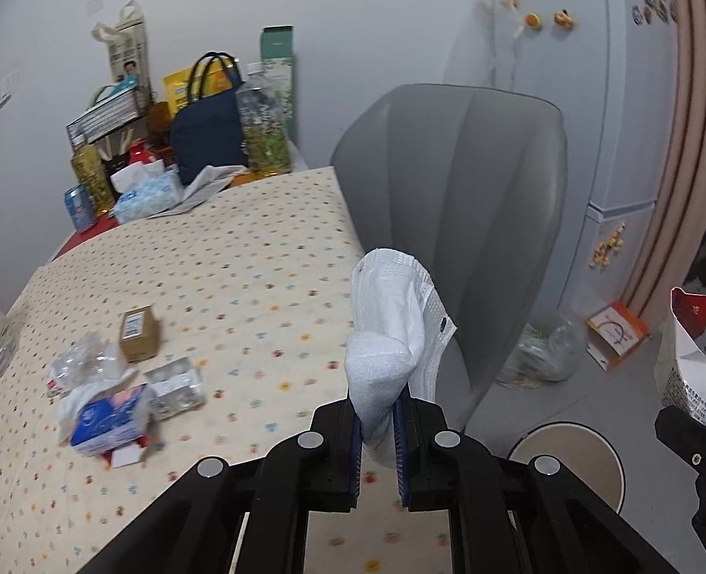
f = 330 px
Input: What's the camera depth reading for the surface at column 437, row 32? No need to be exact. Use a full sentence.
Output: The depth of the surface at column 437, row 32 is 806 millimetres.
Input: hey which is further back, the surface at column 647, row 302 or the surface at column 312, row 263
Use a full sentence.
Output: Of the surface at column 647, row 302 and the surface at column 312, row 263, the more distant from the viewpoint is the surface at column 647, row 302.
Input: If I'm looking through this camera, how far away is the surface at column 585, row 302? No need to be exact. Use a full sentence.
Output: The z-distance from the camera to the surface at column 585, row 302 is 931 millimetres.
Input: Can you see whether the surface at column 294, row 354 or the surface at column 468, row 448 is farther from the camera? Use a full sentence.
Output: In terms of distance to the camera, between the surface at column 294, row 354 and the surface at column 468, row 448 the larger belongs to the surface at column 294, row 354.
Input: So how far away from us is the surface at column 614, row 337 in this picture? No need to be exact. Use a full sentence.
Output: From where the picture was taken, the surface at column 614, row 337 is about 907 millimetres away.
